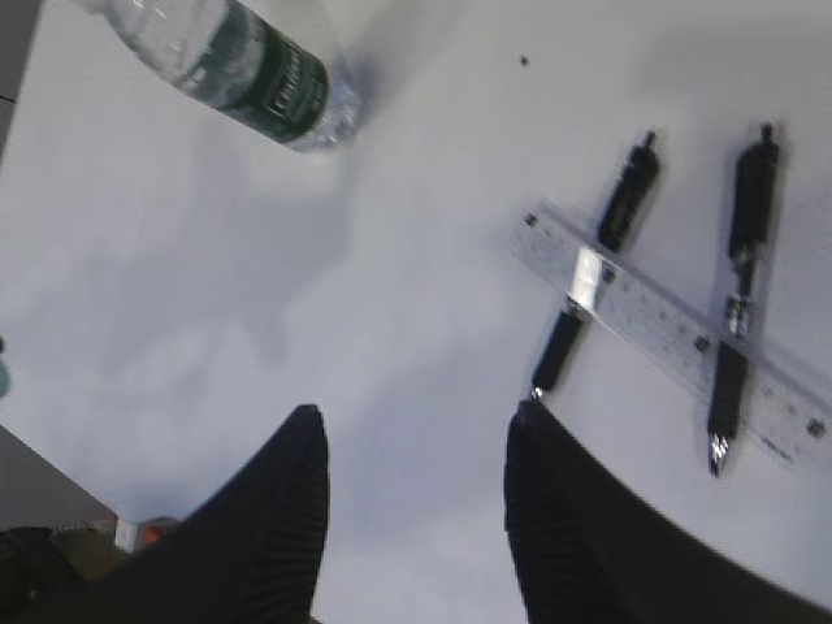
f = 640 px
What distance along the pointing axis separates the jaws from the ruler at (x=784, y=416) in inches? Answer: around 4.1 in
how far left right up down to get on the pen at (x=758, y=161)
(Unit: inches) Answer: right by 5.9 in; up by 0.4 in
gripper has to go left to reach the ruler at (x=784, y=416)? Yes or no? Answer: no
Advance the TCP 3.7 in along its approach direction: would it remain short of the pen at (x=758, y=161)? Yes or no? Answer: yes
